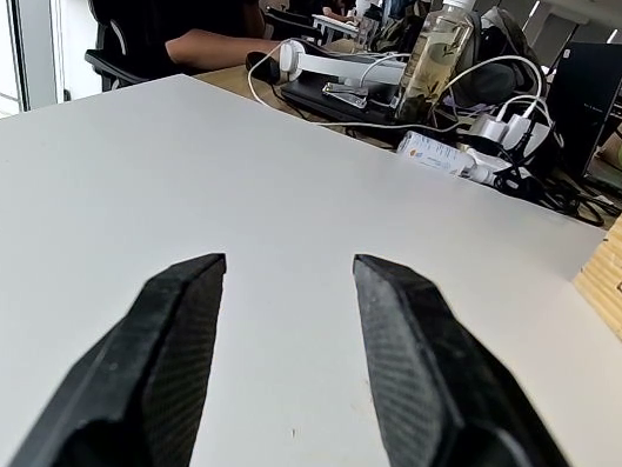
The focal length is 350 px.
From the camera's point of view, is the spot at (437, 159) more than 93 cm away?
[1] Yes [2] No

[2] No

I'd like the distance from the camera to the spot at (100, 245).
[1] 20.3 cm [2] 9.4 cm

[1] 20.3 cm

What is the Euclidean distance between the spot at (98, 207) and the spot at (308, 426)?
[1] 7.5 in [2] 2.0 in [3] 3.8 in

[1] 7.5 in

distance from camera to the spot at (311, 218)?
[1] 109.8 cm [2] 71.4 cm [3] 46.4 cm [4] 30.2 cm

[4] 30.2 cm

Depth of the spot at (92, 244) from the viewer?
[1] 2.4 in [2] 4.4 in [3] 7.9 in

[3] 7.9 in

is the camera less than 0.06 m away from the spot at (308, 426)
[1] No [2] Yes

[1] No

